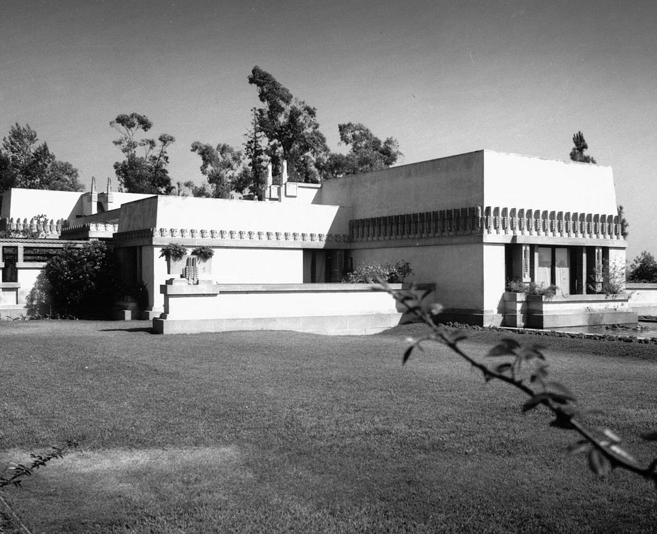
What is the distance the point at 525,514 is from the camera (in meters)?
4.08

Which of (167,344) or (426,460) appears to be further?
(167,344)

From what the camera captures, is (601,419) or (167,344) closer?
(601,419)

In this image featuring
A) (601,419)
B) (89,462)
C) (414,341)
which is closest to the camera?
(414,341)

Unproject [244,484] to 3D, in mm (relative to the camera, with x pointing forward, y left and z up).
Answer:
(4792, 585, -1522)

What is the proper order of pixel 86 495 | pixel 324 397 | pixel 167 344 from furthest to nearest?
pixel 167 344
pixel 324 397
pixel 86 495

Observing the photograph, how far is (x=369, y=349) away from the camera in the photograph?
12.5 metres

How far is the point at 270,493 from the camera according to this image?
4567 millimetres

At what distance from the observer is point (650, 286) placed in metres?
22.9

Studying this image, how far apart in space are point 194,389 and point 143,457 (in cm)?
298

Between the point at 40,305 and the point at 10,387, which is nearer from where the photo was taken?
the point at 10,387

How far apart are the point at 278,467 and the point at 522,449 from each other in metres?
2.03

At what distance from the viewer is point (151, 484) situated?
15.9 feet

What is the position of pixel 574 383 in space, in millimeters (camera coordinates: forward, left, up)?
(8852, -3271, -1547)

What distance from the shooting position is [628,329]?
59.6 ft

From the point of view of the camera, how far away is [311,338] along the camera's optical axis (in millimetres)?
14398

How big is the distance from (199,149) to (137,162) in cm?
401

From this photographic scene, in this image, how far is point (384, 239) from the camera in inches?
891

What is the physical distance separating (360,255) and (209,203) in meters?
5.54

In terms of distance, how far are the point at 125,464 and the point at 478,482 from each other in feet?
8.88

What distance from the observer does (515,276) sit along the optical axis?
1992 centimetres

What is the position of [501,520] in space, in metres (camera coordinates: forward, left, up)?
(4.00, -1.04, -1.52)

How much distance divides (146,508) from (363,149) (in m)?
38.3
